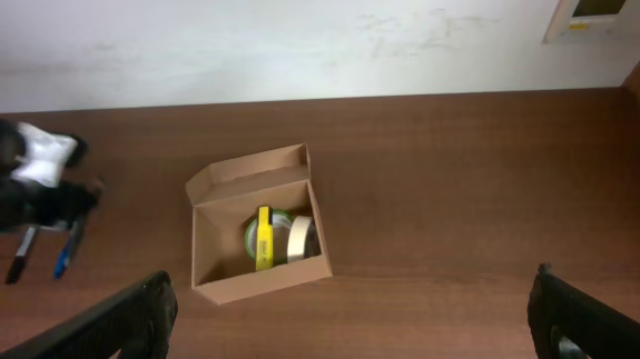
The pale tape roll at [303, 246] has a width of 5 centimeters.
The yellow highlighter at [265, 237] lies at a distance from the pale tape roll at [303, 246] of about 7 centimeters.
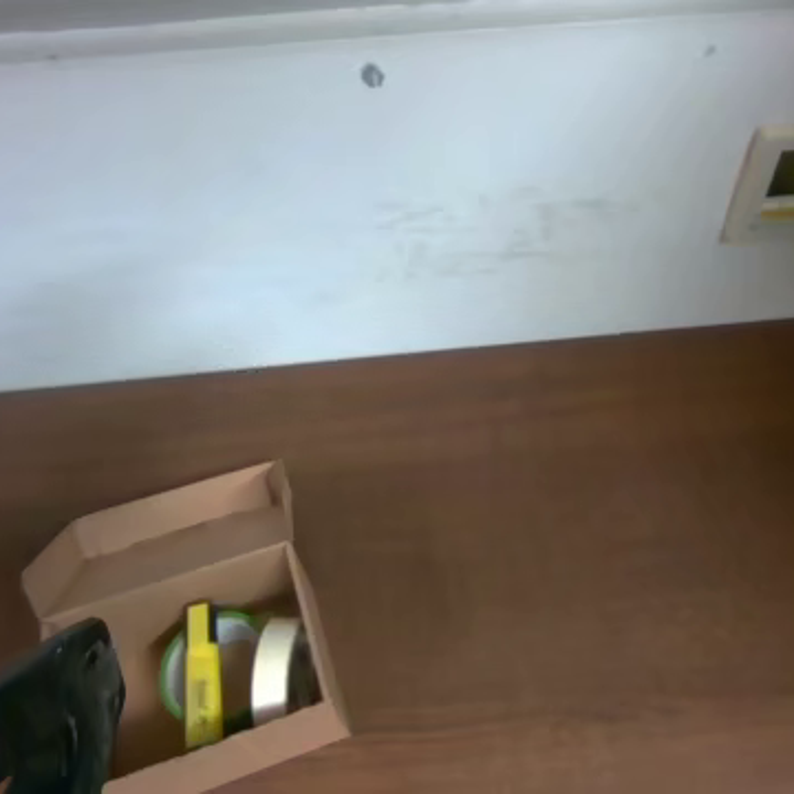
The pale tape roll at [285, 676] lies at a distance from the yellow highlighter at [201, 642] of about 8 centimeters.
